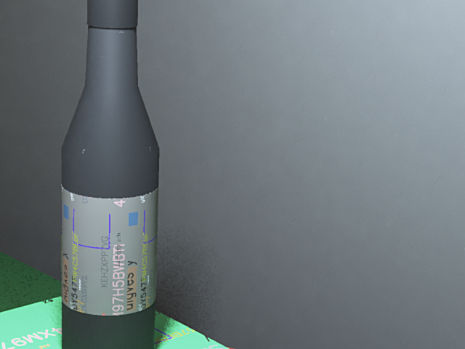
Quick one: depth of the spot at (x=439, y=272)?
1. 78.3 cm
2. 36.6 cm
1.
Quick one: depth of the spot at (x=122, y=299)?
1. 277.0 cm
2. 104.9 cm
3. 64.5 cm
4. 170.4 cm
3.
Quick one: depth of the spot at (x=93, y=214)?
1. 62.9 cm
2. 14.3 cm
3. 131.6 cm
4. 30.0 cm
1.
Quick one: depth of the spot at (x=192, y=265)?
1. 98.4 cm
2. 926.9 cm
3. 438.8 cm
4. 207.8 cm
1.
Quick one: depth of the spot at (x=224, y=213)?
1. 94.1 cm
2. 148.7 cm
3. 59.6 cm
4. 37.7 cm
1.
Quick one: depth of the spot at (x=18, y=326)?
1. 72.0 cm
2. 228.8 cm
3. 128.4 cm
1.
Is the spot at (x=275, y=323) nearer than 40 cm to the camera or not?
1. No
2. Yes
1.
